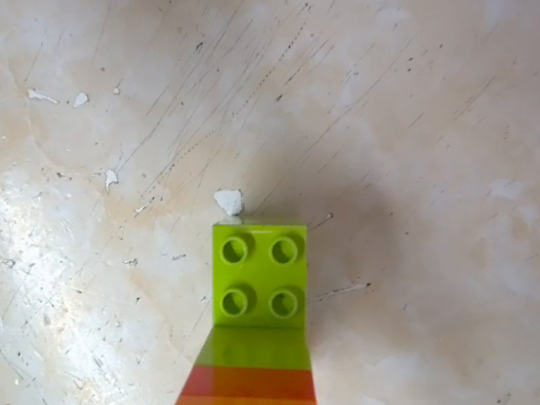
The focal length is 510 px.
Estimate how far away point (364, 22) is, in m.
0.215
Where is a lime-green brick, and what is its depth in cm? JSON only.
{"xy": [260, 259], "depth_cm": 17.1}
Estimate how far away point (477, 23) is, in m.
0.210
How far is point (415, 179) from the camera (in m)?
0.217
